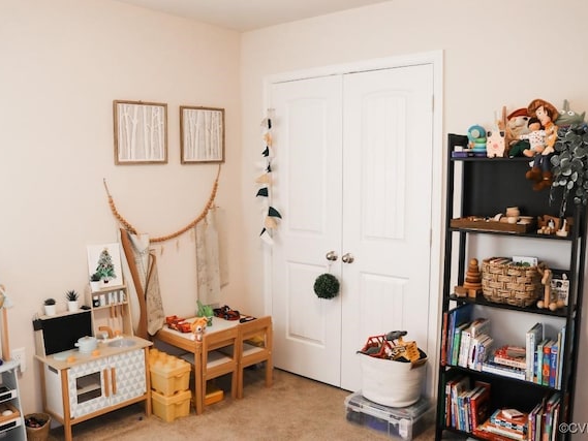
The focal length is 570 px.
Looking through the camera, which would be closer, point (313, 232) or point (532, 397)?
point (532, 397)

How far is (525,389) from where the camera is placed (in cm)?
297

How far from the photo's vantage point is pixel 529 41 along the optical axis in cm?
281

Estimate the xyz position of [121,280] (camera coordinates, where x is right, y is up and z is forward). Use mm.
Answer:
(-1036, -360, 3433)

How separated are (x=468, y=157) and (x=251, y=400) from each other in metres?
1.98

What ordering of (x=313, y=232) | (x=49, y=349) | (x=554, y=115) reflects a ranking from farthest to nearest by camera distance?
(x=313, y=232) → (x=49, y=349) → (x=554, y=115)

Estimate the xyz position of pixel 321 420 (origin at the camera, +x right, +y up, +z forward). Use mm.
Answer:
(161, -1154, 3291)

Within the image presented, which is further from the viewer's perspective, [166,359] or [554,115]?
[166,359]

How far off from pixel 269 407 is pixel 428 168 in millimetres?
1707

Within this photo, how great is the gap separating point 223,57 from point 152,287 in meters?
1.66

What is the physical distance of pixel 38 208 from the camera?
122 inches

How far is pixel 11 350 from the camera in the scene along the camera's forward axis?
9.88 ft

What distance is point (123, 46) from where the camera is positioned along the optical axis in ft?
11.2

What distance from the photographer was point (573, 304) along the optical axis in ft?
8.25

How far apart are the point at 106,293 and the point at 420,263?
6.01ft

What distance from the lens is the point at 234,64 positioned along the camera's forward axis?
4.07 m

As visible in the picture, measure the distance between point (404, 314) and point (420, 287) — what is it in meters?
0.20

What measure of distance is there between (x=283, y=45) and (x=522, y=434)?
272cm

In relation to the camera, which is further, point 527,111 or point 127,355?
point 127,355

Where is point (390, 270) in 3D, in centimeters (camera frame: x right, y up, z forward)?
(58, -30, 342)

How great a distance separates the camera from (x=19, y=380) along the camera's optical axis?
10.0 ft

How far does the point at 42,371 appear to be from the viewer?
3.11m

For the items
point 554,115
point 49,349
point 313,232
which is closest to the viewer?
point 554,115
